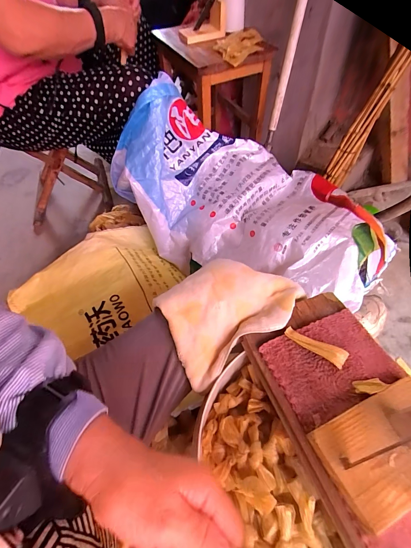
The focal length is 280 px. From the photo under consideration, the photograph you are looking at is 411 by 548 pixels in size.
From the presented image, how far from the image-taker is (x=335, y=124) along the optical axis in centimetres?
102.6

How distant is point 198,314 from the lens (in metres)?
0.376

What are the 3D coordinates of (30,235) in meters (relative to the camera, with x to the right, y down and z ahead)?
(-0.606, -0.132, 0.970)

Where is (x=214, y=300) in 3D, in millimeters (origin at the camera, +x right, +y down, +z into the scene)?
(12, 36, 380)

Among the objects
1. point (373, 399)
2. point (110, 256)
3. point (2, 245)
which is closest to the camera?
point (373, 399)

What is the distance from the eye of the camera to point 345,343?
372 millimetres

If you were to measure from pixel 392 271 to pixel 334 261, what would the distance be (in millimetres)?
367

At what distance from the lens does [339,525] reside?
0.271m

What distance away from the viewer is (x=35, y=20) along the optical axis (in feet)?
1.608

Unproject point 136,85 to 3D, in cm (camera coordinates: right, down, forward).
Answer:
(-14.8, -40.2, 59.8)

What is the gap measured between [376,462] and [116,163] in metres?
0.741

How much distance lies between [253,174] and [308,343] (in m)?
0.475

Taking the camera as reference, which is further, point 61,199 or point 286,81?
point 61,199

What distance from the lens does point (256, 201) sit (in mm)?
714

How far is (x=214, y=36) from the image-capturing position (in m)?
0.781

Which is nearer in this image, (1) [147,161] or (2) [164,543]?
(2) [164,543]

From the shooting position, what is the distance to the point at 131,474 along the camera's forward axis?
0.189m

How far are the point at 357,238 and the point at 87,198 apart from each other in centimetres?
90.0

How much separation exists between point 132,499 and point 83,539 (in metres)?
0.117

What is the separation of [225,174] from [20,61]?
0.513 metres

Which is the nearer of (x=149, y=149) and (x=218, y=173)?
(x=149, y=149)

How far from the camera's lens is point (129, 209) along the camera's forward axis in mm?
954

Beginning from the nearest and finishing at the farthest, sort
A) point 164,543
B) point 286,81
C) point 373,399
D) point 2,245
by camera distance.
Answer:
point 164,543 → point 373,399 → point 286,81 → point 2,245
